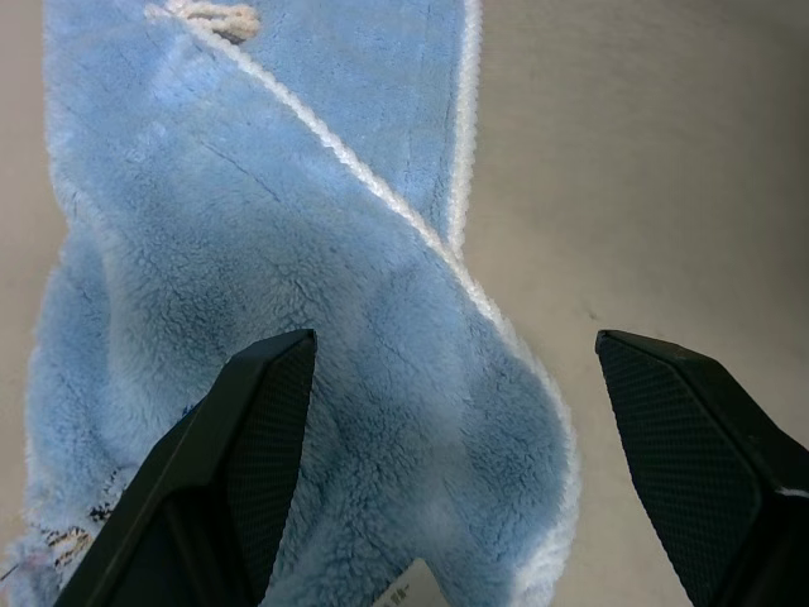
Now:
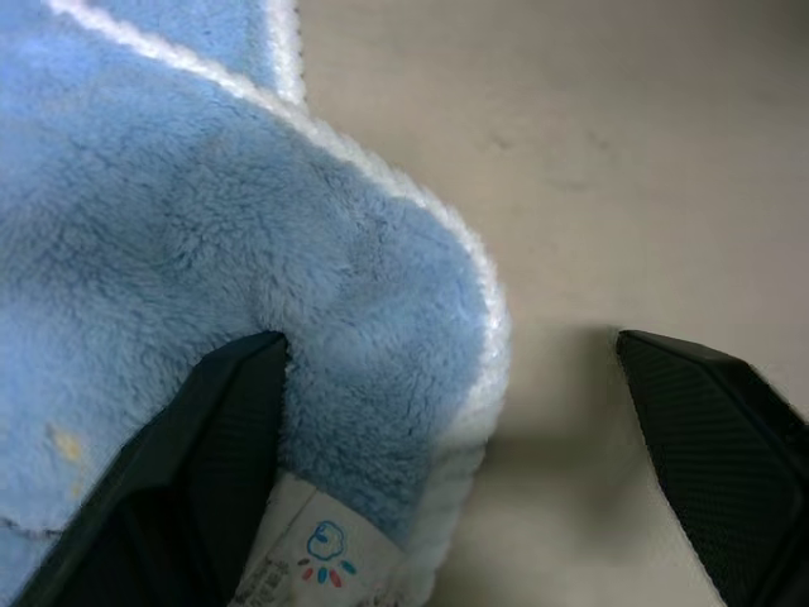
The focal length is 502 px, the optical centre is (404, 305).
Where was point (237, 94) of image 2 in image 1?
[427, 246]
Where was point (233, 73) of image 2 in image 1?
[428, 231]
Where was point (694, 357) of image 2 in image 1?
on the gripper
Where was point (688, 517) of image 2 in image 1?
on the gripper
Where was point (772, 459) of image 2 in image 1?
on the gripper
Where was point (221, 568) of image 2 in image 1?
on the gripper
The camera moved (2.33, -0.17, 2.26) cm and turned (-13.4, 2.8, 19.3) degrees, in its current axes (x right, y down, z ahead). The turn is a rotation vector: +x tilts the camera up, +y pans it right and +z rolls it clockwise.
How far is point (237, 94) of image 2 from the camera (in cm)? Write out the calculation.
Same point in image 1: (427, 246)
Lens distortion: small
With the camera's turn undone = (427, 246) rotated by (13.4, -2.8, -19.3) degrees = (361, 123)
Disparity in x = 361 - 237 = 124 px
Pixels from centre = 361 - 404 = -43 px
Depth = (focal length * move right - pixels from centre * move ahead) / disparity = (502 * 2.33 - (-43) * 2.26) / 124 = (1169.66 - (-97.18)) / 124 = 1266.84 / 124 = 10.2 cm
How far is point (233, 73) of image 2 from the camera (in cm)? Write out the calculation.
Same point in image 1: (428, 231)
Lens distortion: small
With the camera's turn undone = (428, 231) rotated by (13.4, -2.8, -19.3) degrees = (357, 107)
Disparity in x = 357 - 233 = 124 px
Pixels from centre = 357 - 404 = -47 px
Depth = (focal length * move right - pixels from centre * move ahead) / disparity = (502 * 2.33 - (-47) * 2.26) / 124 = (1169.66 - (-106.22)) / 124 = 1275.88 / 124 = 10.3 cm
